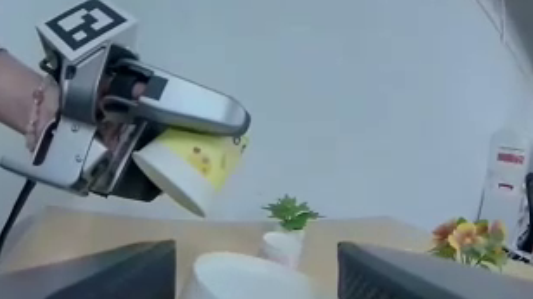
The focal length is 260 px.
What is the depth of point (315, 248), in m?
0.512
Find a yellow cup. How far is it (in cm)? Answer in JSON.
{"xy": [186, 165], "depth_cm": 17.8}
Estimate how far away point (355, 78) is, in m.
0.836
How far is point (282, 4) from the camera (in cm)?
70.6
